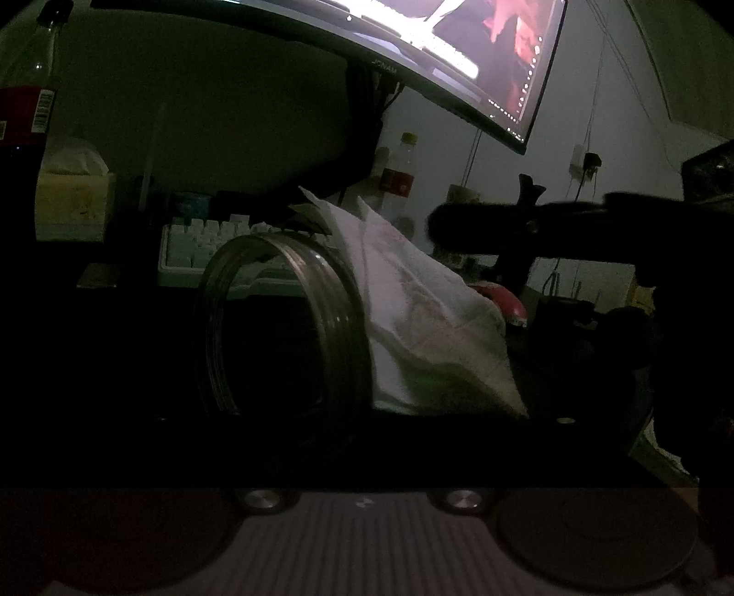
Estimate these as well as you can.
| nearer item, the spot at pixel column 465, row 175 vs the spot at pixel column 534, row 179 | spot at pixel column 465, row 175 |
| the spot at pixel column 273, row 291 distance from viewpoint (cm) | 30 |
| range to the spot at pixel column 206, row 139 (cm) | 44 |
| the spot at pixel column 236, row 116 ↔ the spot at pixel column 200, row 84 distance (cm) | 8 |
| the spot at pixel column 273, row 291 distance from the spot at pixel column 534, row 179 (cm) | 93 |
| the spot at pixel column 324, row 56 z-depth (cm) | 46 |
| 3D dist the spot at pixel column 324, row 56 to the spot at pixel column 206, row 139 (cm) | 24 |
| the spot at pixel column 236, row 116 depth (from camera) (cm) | 45 |
